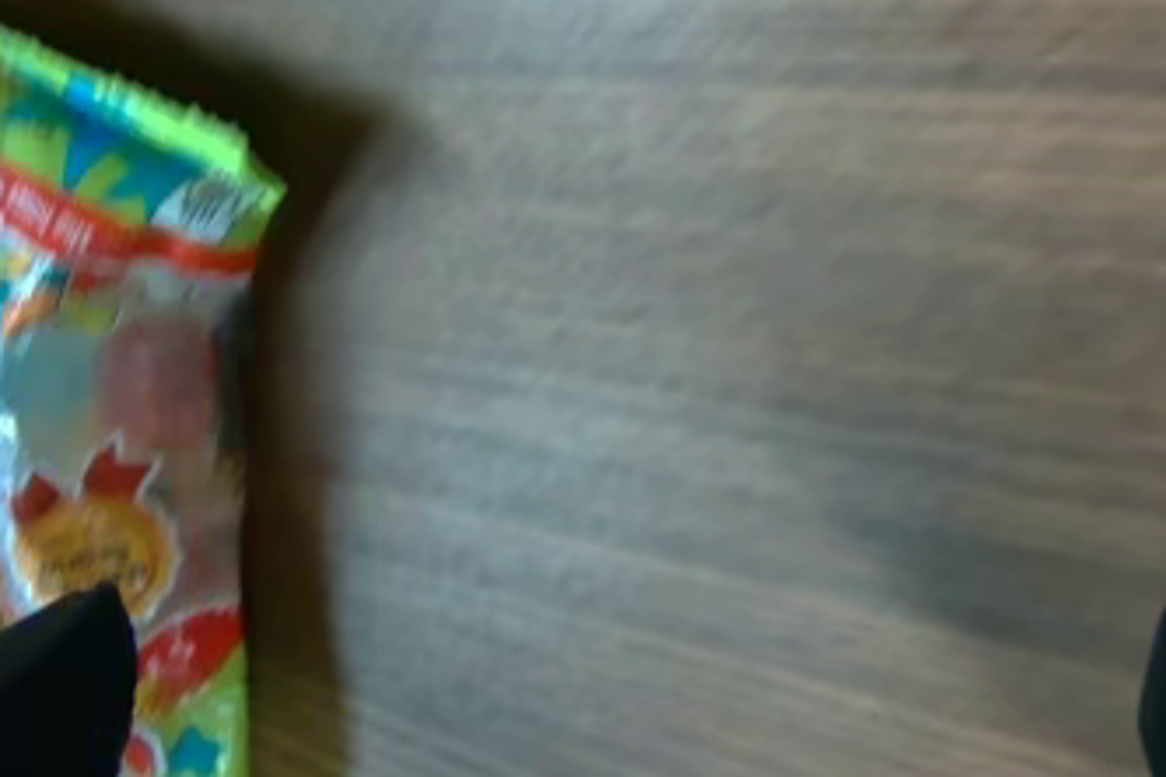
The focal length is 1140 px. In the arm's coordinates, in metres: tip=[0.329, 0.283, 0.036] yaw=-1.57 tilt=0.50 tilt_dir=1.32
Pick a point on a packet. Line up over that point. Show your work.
Packet: pixel (5, 215)
Spot straight below the gripper: (822, 423)
Error right in the image ≈ -0.106 m
Error up in the image ≈ 0.018 m
Image right, in the arm's axes = (cos(yaw), sin(yaw)) = (cos(-1.57), sin(-1.57)) = (0.001, -1.000)
Image up, in the arm's axes = (-sin(yaw), cos(yaw)) = (1.000, 0.001)
Move = error right × image right + error up × image up = -0.106 × (0.001, -1.000) + 0.018 × (1.000, 0.001) = (0.018, 0.106) m
New position = tip + move = (0.329, 0.283) + (0.018, 0.106) = (0.347, 0.389) m
Distance to move = √(0.018² + 0.106²) = 0.108 m
Lined up before moving (within 0.02 m)? 0.108 ≥ 0.02, so no
